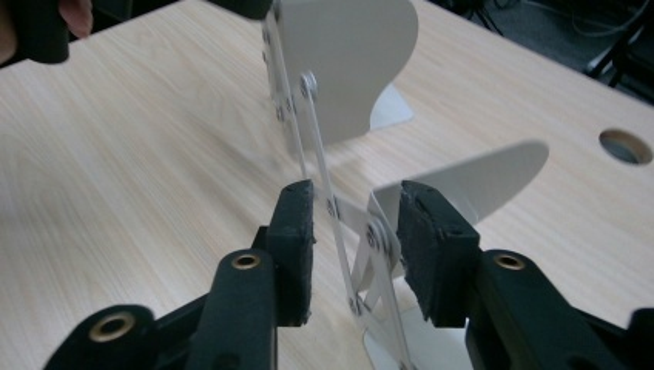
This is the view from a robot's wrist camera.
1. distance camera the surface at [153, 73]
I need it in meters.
0.386 meters
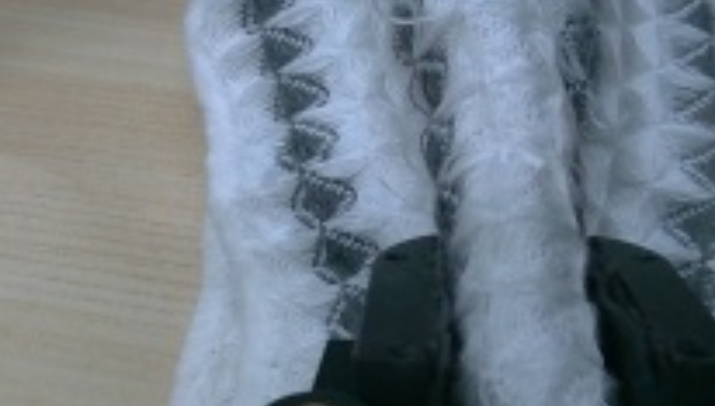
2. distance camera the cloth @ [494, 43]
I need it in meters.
0.098 meters
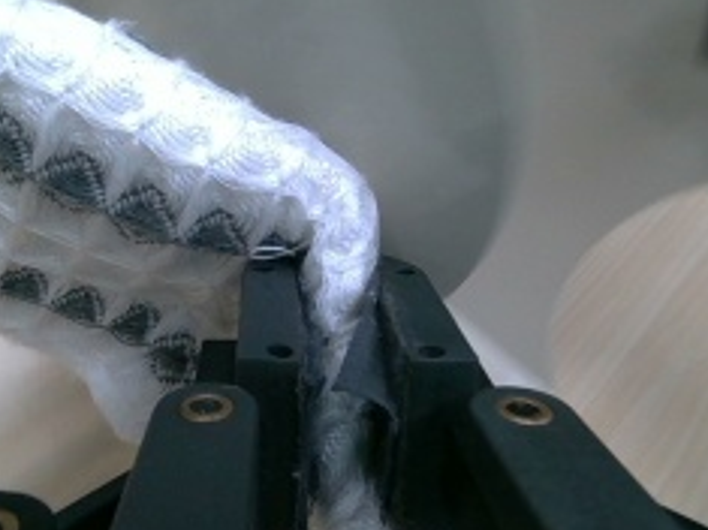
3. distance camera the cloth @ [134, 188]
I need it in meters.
0.086 meters
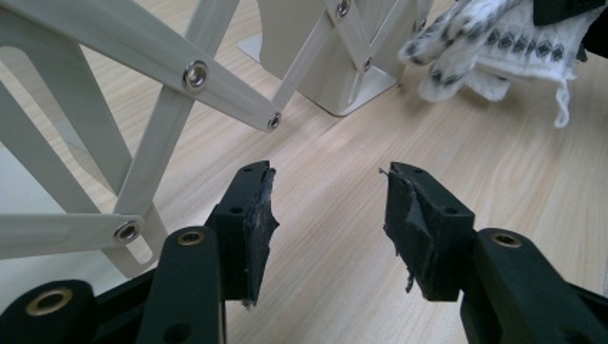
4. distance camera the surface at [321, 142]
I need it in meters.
0.228 meters
